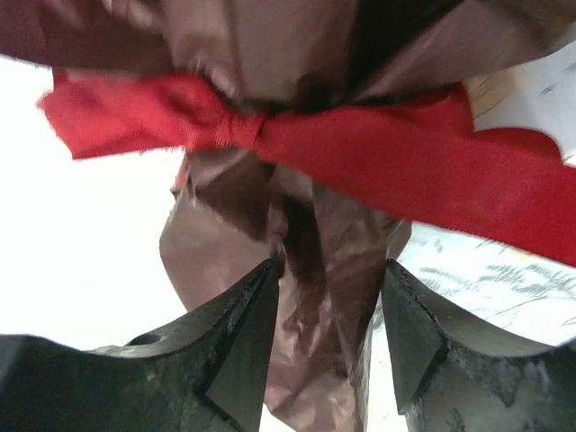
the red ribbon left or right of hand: right
